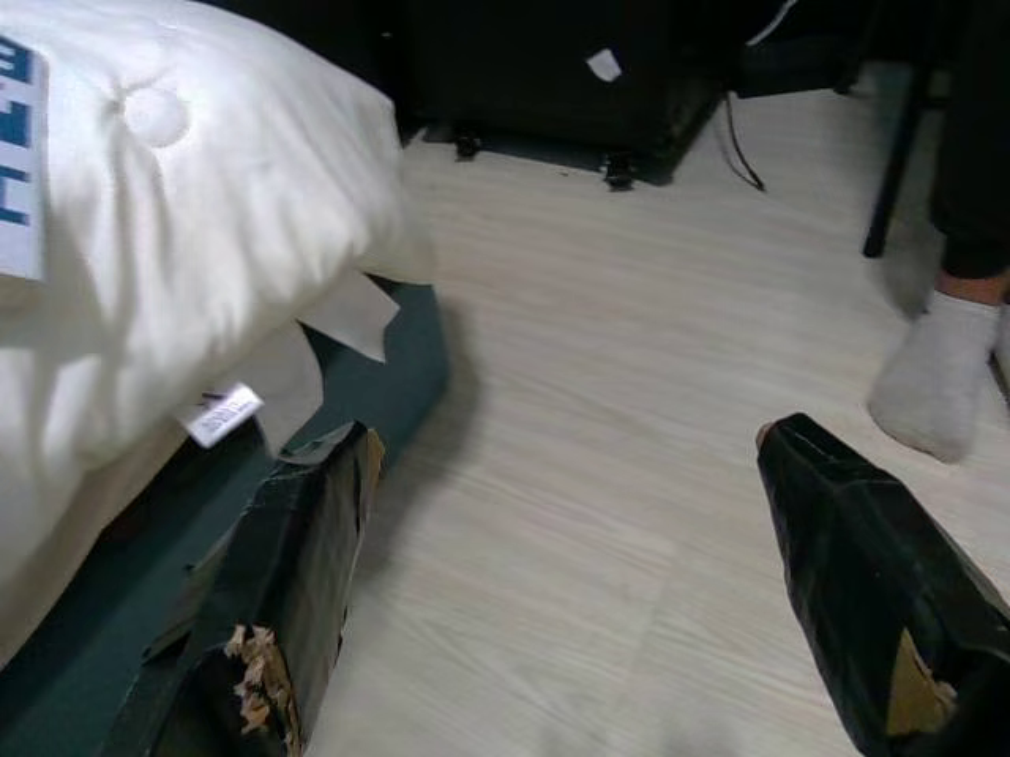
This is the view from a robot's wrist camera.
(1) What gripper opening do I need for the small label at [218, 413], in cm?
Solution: 2.4 centimeters
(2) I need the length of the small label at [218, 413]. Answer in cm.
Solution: 3.8 centimeters
